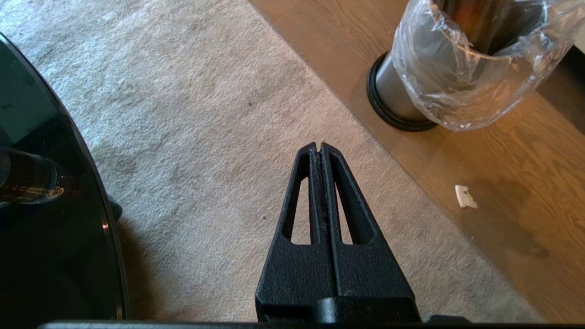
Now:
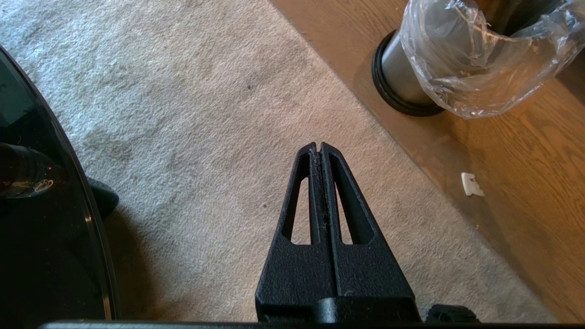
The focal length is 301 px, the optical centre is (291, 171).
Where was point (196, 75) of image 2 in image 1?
[199, 92]
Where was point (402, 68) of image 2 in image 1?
[395, 86]
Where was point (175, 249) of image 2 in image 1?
[176, 260]
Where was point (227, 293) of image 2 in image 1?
[227, 305]
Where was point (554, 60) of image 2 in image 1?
[531, 76]
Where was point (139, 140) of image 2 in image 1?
[144, 154]
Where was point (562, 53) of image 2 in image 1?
[538, 70]
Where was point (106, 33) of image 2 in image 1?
[116, 54]
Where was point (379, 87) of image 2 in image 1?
[373, 104]
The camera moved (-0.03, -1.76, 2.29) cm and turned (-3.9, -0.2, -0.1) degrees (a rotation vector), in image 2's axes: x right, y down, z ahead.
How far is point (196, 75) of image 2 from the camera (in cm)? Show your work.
In image 1: (199, 92)
Lens distortion: small
With the camera's turn undone = (199, 92) rotated by (3.9, 0.2, 0.1) degrees = (198, 70)
Parallax in y = 70 - 75 = -5 px, too small to triangulate
Estimated depth ≈ 71.9 cm
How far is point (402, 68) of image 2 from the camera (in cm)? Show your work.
In image 1: (395, 86)
Lens distortion: small
With the camera's turn undone = (395, 86) rotated by (3.9, 0.2, 0.1) degrees = (399, 63)
Parallax in y = 63 - 68 = -5 px, too small to triangulate
Estimated depth ≈ 64.4 cm
